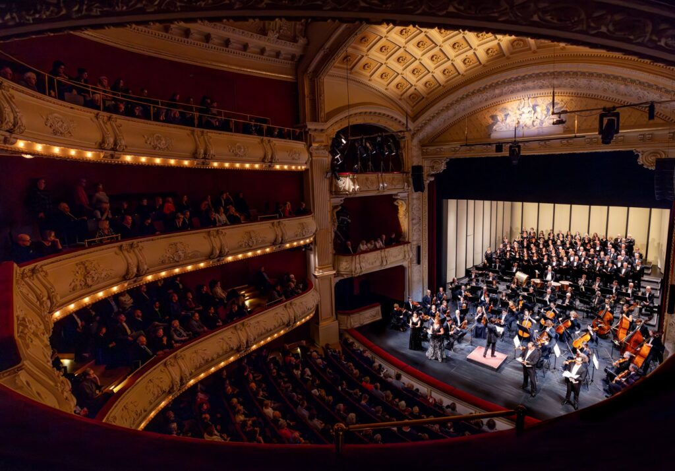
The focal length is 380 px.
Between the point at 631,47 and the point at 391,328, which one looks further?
the point at 391,328

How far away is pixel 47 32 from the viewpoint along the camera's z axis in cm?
259

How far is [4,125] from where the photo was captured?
5.13m

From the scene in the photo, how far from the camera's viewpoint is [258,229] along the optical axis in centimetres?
1085

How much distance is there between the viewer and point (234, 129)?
11086 millimetres

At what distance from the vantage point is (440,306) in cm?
1462

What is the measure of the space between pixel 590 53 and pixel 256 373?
13.5m

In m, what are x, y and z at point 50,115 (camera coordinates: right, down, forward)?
(-4.59, -1.91, 6.12)

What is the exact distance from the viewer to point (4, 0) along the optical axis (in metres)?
2.45

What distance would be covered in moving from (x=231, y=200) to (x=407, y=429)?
748 centimetres

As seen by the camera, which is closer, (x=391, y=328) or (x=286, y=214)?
(x=286, y=214)

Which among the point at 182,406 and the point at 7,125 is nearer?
the point at 7,125

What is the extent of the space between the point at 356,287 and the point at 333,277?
346 centimetres

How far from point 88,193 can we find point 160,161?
1.81m

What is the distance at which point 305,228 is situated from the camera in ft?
40.8

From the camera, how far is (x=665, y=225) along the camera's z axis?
17.2 meters

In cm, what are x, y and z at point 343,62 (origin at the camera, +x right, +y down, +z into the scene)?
(20, -603, 1336)

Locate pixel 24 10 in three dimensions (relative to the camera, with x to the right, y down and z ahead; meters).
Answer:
(-2.00, -1.44, 2.45)

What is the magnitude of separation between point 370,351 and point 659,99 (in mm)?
11490

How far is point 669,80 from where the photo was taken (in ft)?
33.0

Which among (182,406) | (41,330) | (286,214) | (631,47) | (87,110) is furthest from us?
(286,214)

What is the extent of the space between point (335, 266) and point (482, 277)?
8.25 m

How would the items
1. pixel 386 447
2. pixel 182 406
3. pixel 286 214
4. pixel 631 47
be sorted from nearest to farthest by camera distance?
pixel 386 447 < pixel 631 47 < pixel 182 406 < pixel 286 214
